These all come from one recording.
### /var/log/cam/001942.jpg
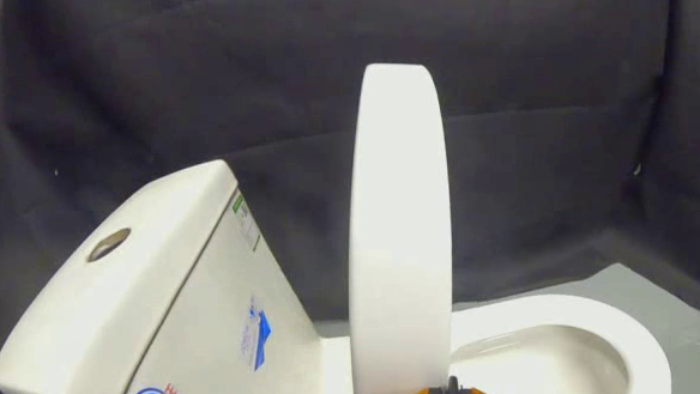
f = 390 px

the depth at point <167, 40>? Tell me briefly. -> It's 27.8 inches away.
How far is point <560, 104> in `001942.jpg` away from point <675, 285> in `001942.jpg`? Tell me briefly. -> Estimated: 28.1 inches.
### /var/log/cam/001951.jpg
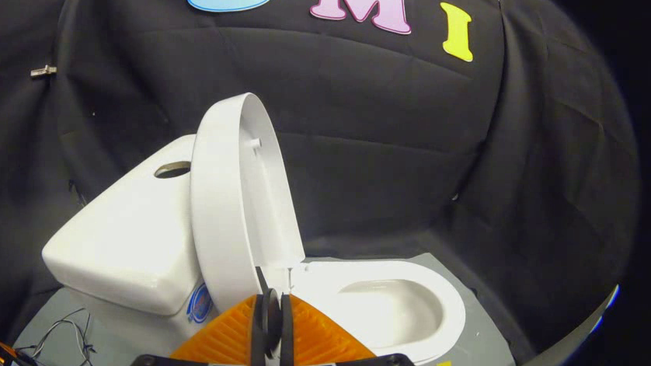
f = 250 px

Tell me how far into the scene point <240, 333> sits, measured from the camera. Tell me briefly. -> 3.6 inches from the camera.
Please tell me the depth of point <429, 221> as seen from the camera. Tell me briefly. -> The camera is 46.3 inches from point <429, 221>.
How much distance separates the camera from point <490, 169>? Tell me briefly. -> 38.8 inches.
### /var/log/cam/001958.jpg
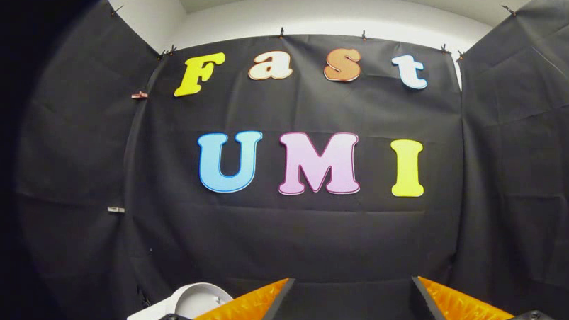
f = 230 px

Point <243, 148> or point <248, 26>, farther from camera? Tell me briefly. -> Point <248, 26> is the farther one.
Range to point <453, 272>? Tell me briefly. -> It's roughly 30.0 inches from the lens.
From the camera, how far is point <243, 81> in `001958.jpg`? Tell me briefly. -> Maybe 47.5 inches.
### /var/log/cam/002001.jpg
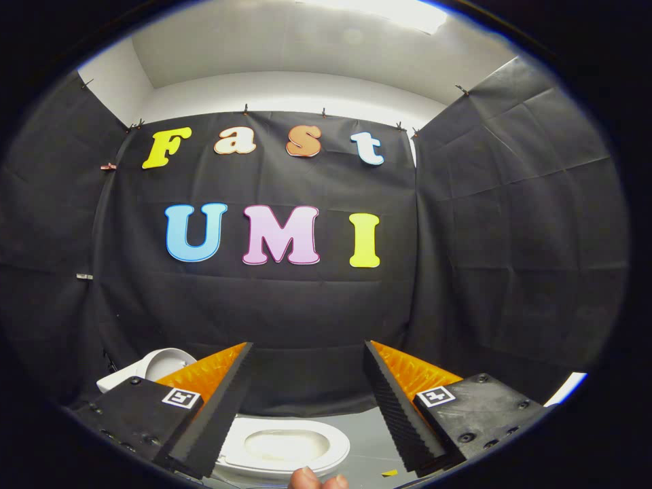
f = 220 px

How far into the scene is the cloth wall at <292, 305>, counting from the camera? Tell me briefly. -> Around 37.2 inches.
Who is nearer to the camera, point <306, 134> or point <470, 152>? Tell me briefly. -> I'd say point <470, 152>.
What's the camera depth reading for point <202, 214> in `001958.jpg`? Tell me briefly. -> It's about 40.4 inches away.
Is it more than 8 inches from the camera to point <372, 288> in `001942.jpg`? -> No
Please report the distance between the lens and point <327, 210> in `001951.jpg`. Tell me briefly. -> Maybe 39.2 inches.
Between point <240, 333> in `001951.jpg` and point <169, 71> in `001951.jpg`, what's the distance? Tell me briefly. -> My estimate is 33.3 inches.
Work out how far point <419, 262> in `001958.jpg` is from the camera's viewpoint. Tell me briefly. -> That's 32.2 inches.
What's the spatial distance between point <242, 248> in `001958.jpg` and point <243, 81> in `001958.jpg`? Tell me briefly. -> They're about 37.8 inches apart.
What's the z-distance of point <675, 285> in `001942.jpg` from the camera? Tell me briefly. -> It's roughly 32.5 inches from the lens.
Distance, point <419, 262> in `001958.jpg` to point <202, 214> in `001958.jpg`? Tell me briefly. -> Best guess: 40.9 inches.
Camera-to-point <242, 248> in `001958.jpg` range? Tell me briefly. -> The camera is 37.7 inches from point <242, 248> in `001958.jpg`.
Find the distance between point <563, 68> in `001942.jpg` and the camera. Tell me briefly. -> Depth: 29.9 inches.
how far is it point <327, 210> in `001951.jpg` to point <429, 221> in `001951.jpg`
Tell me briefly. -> About 21.6 inches.
